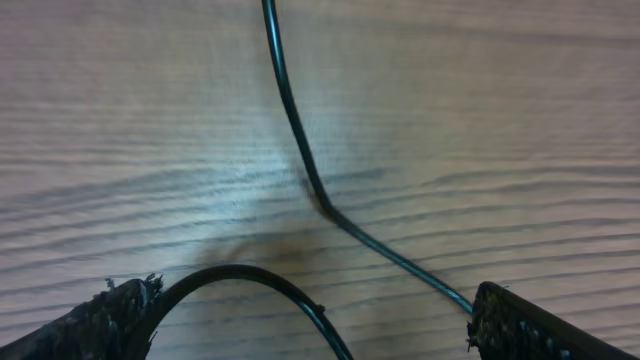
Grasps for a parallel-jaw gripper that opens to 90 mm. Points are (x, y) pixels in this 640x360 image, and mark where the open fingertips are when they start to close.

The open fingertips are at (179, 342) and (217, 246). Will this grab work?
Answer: No

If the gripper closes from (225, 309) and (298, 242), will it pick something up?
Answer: No

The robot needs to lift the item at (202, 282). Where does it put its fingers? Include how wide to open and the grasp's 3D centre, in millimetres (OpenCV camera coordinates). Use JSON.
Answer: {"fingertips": [[135, 308], [245, 261]], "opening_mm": 55, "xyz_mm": [-60, 51, 155]}

